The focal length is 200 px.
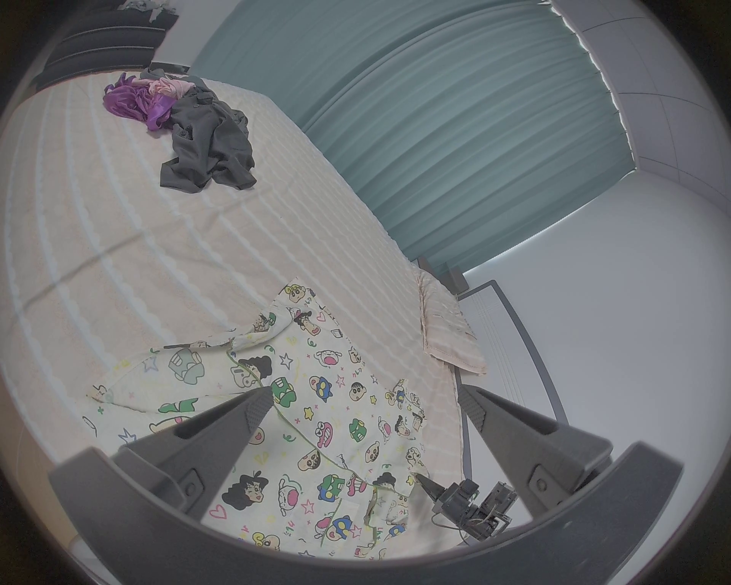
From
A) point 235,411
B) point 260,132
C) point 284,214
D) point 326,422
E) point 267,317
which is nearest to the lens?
point 235,411

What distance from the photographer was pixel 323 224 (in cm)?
64.4

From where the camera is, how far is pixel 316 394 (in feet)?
1.07

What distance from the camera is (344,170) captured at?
1.34 metres

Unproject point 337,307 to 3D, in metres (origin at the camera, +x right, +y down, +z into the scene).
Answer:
(-0.069, 0.038, 0.499)

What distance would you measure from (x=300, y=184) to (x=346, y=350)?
0.61 meters

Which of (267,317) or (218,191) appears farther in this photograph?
(218,191)

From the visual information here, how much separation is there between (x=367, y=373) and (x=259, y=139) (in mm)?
865

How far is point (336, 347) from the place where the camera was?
41.6cm

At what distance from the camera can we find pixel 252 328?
0.24 metres

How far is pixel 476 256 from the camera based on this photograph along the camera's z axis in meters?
1.57

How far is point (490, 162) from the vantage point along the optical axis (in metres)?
1.11

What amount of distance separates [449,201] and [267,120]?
1.29m

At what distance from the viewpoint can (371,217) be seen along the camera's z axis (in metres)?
1.14

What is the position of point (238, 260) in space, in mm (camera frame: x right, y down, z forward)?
(-235, -59, 329)

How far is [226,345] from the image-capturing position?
25.0 centimetres

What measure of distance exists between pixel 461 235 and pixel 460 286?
1.387ft

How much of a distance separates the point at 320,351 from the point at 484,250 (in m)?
1.67

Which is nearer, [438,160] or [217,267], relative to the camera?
[217,267]

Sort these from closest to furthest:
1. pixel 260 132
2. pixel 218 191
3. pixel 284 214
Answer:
pixel 218 191 → pixel 284 214 → pixel 260 132

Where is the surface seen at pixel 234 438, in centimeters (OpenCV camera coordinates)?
(-5.1, 5.7, 5.7)

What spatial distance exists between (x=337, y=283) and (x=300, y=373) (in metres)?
0.28

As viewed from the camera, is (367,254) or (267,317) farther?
(367,254)
